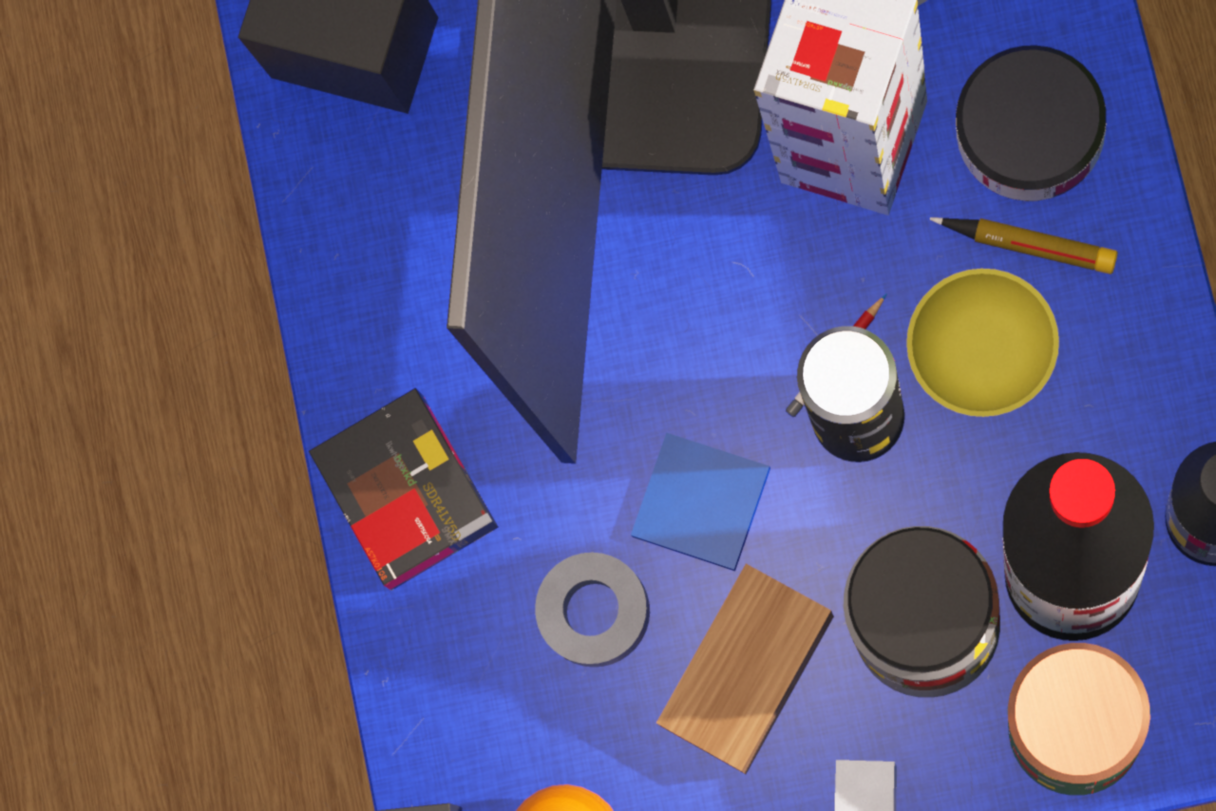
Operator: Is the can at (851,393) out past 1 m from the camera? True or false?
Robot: True.
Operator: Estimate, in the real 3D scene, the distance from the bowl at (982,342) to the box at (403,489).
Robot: The distance is about 0.34 m.
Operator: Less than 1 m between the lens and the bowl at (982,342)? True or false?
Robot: False.
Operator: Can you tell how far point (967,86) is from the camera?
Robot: About 1.83 m from the camera.
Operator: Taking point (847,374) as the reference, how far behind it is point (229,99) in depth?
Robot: It's 1.20 m deeper.
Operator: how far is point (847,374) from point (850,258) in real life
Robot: Straight line: 0.16 m.
